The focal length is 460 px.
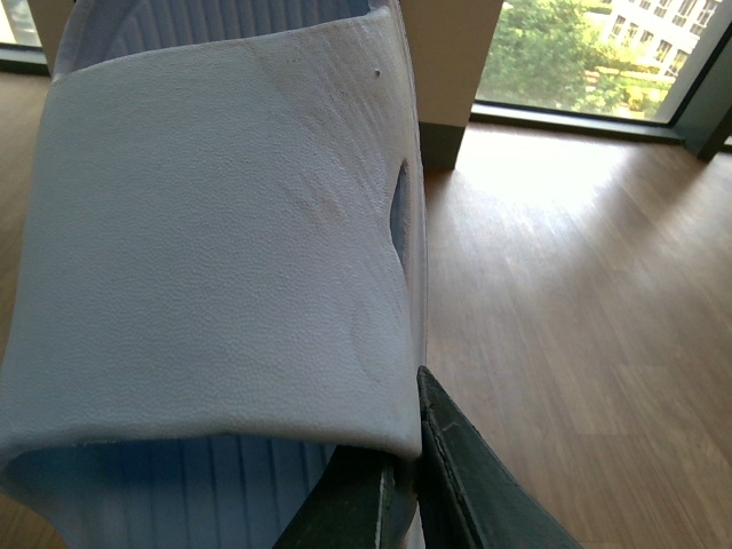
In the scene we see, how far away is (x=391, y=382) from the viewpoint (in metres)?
0.07

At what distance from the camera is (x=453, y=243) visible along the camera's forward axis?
0.89 metres

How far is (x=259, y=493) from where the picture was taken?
0.372ft

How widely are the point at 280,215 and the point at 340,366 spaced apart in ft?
0.08

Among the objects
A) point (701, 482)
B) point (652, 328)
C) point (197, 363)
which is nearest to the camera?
point (197, 363)

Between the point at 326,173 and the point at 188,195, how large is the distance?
2.3 cm

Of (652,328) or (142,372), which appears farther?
(652,328)

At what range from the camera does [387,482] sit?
0.07 metres

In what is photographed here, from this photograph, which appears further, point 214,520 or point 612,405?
point 612,405

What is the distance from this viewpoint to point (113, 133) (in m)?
0.08

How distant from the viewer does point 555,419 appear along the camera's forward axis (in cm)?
62.2

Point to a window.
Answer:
[573, 58]

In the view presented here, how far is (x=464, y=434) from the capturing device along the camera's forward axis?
73 mm

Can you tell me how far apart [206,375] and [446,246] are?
32.73 inches

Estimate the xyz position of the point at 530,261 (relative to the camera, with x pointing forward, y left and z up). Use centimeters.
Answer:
(87.9, -31.6, 3.6)

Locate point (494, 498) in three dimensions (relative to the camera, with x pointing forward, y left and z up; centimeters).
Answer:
(6.3, -1.8, -3.0)

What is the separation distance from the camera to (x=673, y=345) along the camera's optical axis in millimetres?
767
